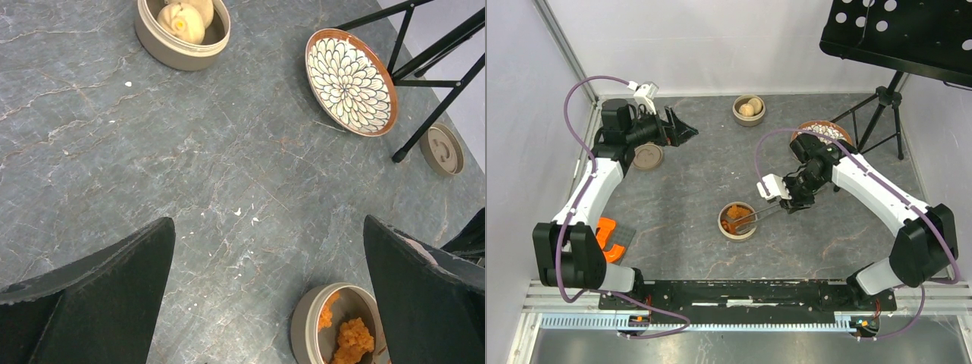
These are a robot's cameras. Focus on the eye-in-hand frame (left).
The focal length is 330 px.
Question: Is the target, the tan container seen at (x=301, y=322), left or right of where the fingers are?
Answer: right

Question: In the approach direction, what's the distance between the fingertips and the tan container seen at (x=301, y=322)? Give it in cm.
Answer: 3.3

